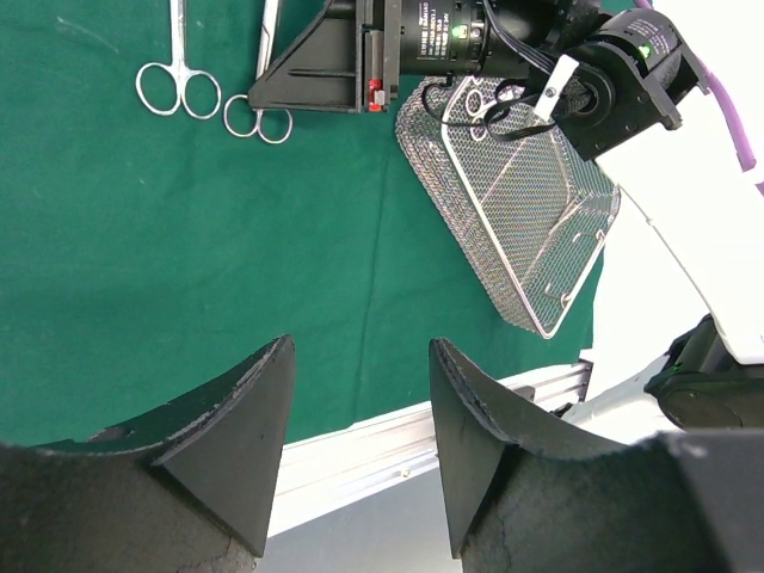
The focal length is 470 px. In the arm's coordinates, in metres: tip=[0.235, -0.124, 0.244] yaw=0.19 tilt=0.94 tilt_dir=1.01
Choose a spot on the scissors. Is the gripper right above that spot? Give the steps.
Scissors: at (179, 71)
Where the gripper would land: (142, 253)
Offset right in the image: about 0.035 m
Offset up in the image: about 0.118 m
Image right, in the arm's axes = (cos(yaw), sin(yaw)) = (cos(0.19), sin(0.19)) = (0.982, 0.189)
Image up, in the arm's axes = (-sin(yaw), cos(yaw)) = (-0.189, 0.982)
Move = offset right * image right + offset up * image up = 0.035 * (0.982, 0.189) + 0.118 * (-0.189, 0.982) = (0.012, 0.122) m
Target = tip + move = (0.235, -0.124) + (0.012, 0.122) = (0.247, -0.002) m
Distance to move = sqrt(0.012^2 + 0.122^2) = 0.123 m
Lined up (within 0.02 m)? 0.123 >= 0.02, so no
